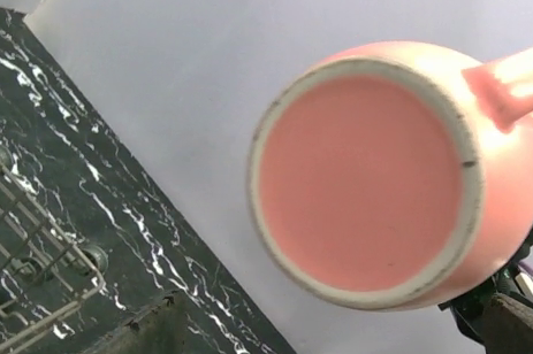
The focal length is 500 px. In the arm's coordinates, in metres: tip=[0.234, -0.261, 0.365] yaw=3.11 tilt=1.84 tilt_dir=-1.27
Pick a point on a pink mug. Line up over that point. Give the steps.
Pink mug: at (398, 161)
Spot straight below the gripper: below the image
Error right in the image: about -0.029 m
Error up in the image: about -0.022 m (measured in the arm's xy plane; from this camera angle, the point appears above the landing spot)
Image right, in the arm's axes = (cos(yaw), sin(yaw)) = (cos(3.11), sin(3.11)) = (-1.000, 0.032)
Image up, in the arm's axes = (-sin(yaw), cos(yaw)) = (-0.032, -1.000)
Move = error right * image right + error up * image up = -0.029 * (-1.000, 0.032) + (-0.022) * (-0.032, -1.000) = (0.030, 0.021) m
New position = tip + move = (0.234, -0.261) + (0.030, 0.021) = (0.264, -0.240) m
Distance to move = sqrt(0.030^2 + 0.021^2) = 0.037 m
Lined up before moving (within 0.02 m)? 0.037 >= 0.02, so no
